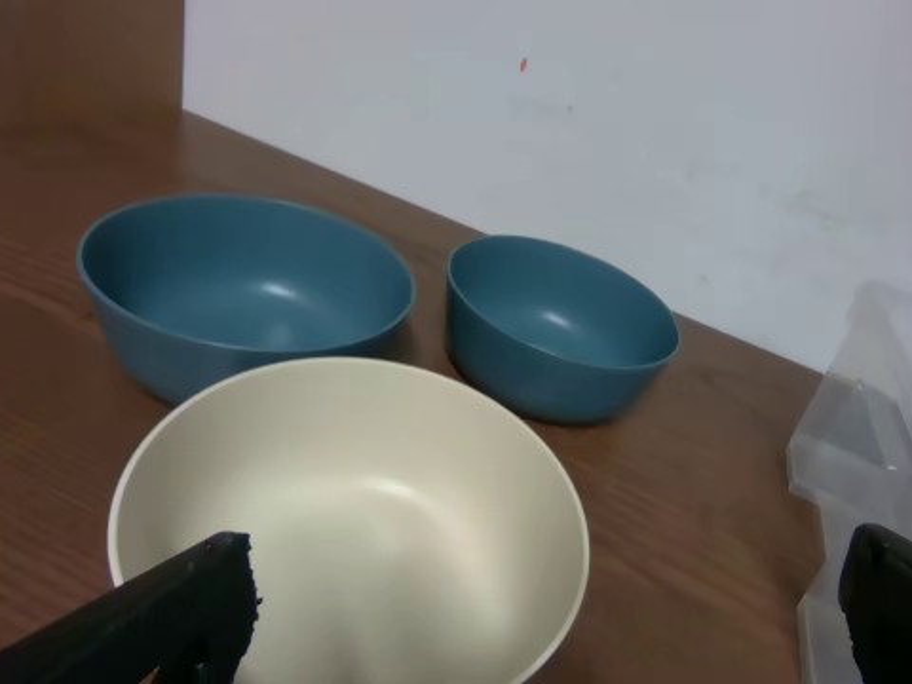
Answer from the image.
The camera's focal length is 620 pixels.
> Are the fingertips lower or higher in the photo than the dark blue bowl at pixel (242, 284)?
lower
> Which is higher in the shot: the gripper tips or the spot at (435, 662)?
the gripper tips
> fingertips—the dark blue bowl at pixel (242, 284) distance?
about 37.0 centimeters
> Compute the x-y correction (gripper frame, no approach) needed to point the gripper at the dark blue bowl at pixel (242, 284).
left by 19.3 centimeters, then down by 7.0 centimeters
